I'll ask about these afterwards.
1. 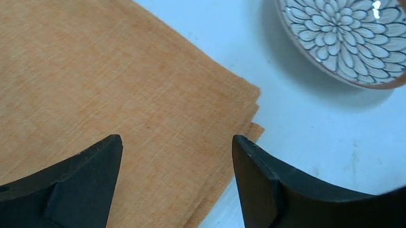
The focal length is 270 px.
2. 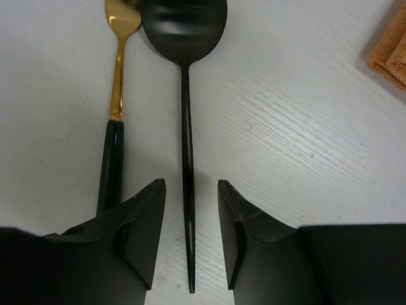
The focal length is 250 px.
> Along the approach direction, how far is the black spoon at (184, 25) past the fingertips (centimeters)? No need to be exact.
7
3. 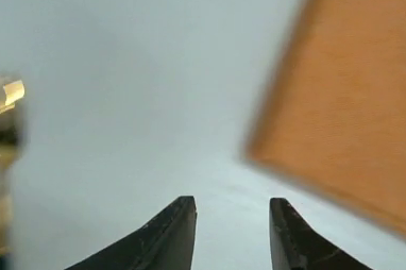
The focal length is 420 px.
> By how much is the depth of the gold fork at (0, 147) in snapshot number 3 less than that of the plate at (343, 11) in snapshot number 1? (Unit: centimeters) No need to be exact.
12
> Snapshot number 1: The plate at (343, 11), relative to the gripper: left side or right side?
right
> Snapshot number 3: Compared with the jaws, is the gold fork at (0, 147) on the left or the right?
left
